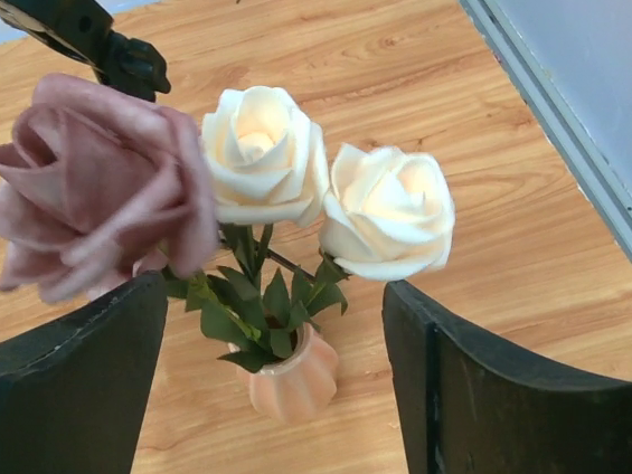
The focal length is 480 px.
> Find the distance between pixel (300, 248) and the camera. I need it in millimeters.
About 374mm.
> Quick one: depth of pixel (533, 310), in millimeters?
About 344mm.
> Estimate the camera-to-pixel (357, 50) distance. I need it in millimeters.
About 465mm.
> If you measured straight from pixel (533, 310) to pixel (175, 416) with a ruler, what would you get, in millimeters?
About 258mm.
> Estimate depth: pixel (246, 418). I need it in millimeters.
About 321mm.
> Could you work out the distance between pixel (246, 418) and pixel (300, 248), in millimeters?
About 129mm.
